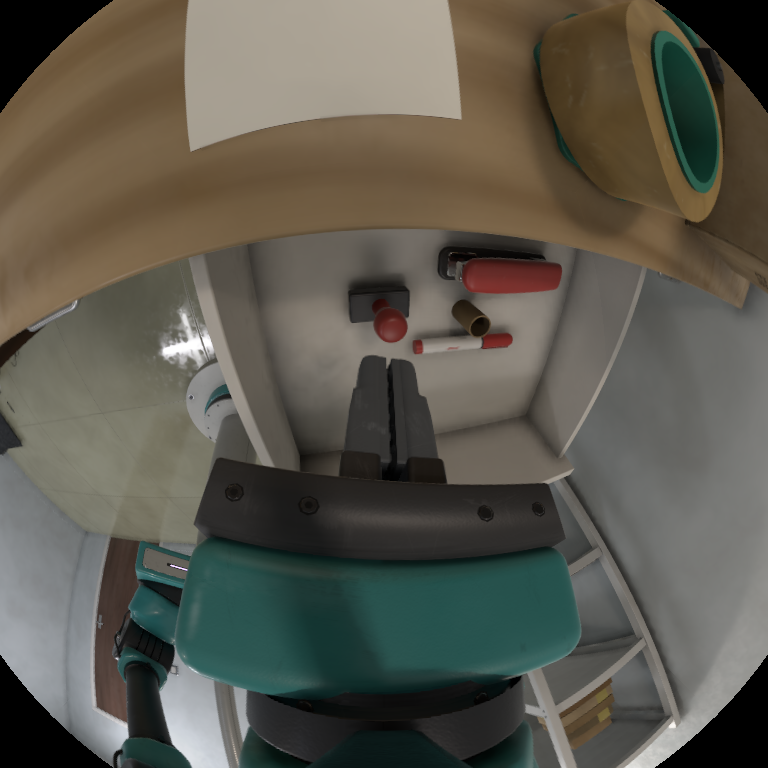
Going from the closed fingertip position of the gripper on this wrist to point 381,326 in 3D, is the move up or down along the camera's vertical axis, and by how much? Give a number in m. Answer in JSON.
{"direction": "up", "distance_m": 0.050}

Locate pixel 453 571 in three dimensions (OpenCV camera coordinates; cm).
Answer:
(1.5, 4.1, 5.1)

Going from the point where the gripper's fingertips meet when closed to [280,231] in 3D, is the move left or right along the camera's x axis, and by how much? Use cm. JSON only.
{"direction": "left", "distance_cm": 3.6}

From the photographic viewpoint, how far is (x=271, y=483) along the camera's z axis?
0.196 feet

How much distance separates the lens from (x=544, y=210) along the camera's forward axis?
3.92 inches

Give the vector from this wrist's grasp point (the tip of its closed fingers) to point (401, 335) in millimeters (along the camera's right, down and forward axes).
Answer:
(16, -44, 106)

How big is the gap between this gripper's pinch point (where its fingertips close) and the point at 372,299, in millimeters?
162

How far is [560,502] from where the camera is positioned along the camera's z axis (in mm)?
967

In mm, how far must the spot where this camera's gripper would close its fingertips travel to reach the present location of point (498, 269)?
183

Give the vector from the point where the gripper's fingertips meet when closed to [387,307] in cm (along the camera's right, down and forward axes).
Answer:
(0.5, -7.1, 11.5)

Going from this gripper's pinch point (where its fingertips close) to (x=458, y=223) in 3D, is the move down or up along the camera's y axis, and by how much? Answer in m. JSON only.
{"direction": "up", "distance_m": 0.068}

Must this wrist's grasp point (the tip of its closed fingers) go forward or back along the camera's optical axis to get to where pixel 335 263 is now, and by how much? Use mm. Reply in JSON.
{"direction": "forward", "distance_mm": 126}

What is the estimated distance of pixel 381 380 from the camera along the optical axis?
0.106 metres

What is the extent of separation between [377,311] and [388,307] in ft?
0.043

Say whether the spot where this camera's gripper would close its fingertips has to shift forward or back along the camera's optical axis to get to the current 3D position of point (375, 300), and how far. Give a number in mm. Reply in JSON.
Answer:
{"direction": "forward", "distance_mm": 139}

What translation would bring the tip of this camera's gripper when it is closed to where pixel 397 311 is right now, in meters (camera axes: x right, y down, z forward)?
(0.013, -0.064, 0.103)

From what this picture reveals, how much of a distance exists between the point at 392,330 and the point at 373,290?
0.209 feet

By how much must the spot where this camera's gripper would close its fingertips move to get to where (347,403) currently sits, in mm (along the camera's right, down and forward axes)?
(-46, 23, 237)

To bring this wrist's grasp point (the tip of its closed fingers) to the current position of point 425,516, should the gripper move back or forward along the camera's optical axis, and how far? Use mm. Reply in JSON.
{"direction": "back", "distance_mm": 71}

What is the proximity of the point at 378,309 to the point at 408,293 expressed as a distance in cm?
4.0
